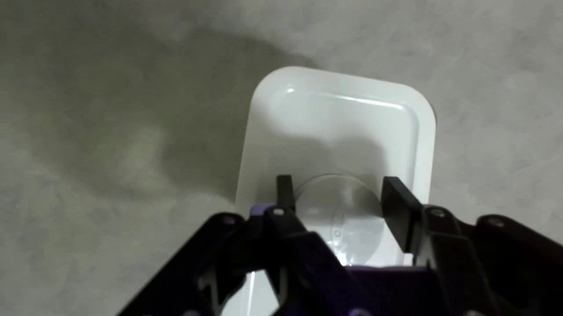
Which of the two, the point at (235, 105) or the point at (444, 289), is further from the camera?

the point at (235, 105)

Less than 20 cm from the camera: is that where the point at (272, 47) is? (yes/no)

no

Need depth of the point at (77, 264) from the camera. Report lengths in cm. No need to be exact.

36 cm

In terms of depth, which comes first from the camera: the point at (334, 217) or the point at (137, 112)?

the point at (334, 217)

